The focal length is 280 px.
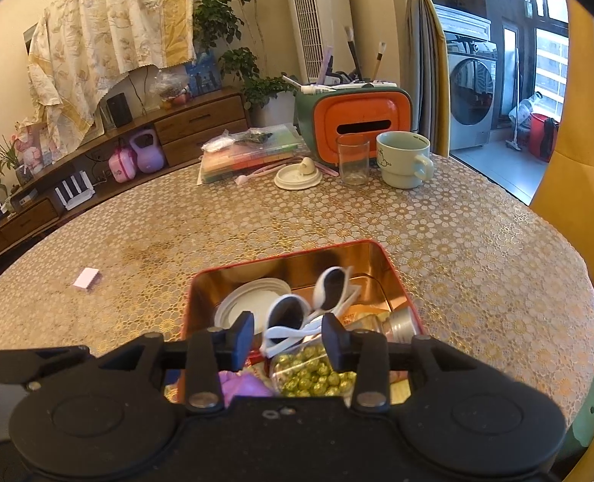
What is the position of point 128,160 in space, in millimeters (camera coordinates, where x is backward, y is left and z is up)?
(-1409, 983, 485)

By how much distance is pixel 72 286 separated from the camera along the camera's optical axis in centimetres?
36.9

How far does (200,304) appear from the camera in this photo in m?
0.26

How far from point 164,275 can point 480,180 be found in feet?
1.80

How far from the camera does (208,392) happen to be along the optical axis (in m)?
0.06

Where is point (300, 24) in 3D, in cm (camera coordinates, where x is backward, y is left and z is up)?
(-126.4, -3.1, 123.2)

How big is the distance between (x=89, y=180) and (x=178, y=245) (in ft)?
5.44

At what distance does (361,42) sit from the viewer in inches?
53.68

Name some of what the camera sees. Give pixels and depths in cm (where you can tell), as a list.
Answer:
- sunglasses (295,316): 22.0 cm
- small white card (87,278): 36.1 cm
- glass (354,162)
- white lid (297,177): 49.4 cm
- mug (404,160): 39.0 cm

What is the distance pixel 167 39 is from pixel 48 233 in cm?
145.1

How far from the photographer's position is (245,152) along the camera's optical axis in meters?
0.51

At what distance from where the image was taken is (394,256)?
12.86 inches

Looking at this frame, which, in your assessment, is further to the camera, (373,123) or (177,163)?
(177,163)

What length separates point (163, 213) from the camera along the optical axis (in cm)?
48.5

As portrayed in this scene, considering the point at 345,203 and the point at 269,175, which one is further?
the point at 269,175

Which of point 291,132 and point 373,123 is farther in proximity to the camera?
point 291,132

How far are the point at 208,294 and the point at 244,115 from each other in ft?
4.74

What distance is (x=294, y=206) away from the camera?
0.44 metres
